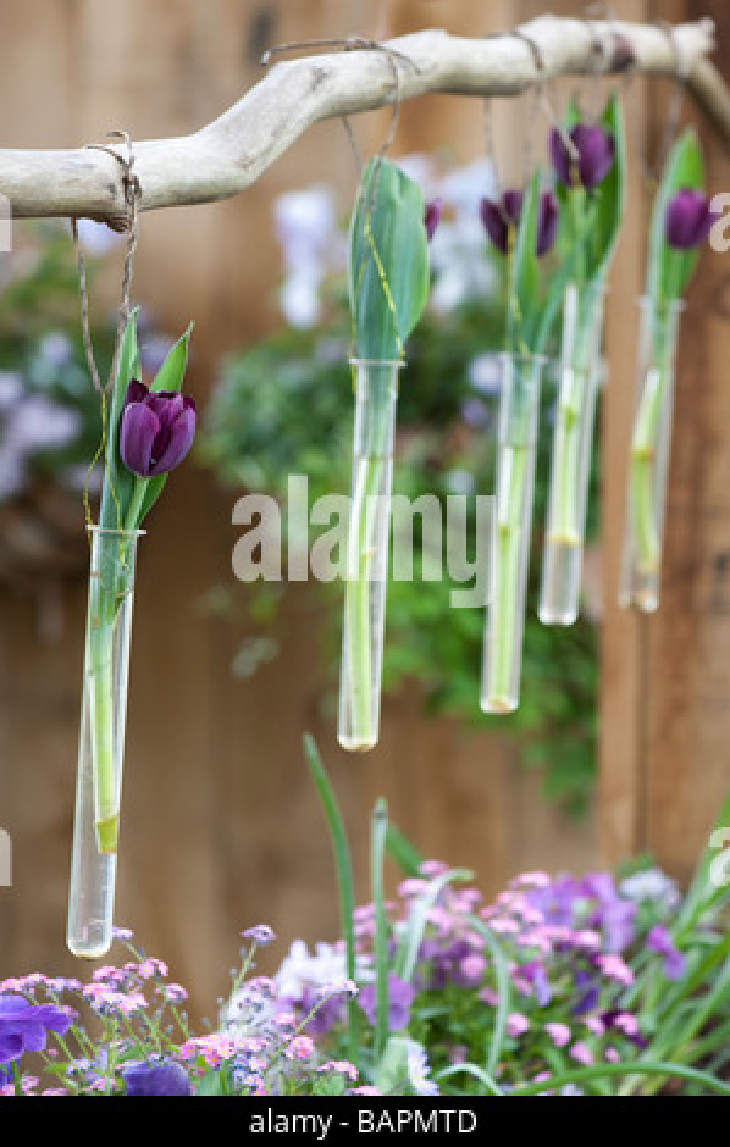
Question: Could you figure out which of the spot at pixel (x=306, y=960) and the knotted string seen at (x=120, y=313) is farther away? Use a full sentence.
Answer: Out of the spot at pixel (x=306, y=960) and the knotted string seen at (x=120, y=313), the one further from the camera is the spot at pixel (x=306, y=960).

Question: How far does the hanging glass tube seen at (x=101, y=743) lie from the point of view of this shot, in cm? Use a full sentence.
Answer: The hanging glass tube seen at (x=101, y=743) appears at a camera distance of 119.5 centimetres.

Question: Tell me how far into the scene the green leaf seen at (x=386, y=262) sits, measured from the camera. (Unit: cm) Use a full sentence.
Answer: The green leaf seen at (x=386, y=262) is at a depth of 134.3 centimetres.

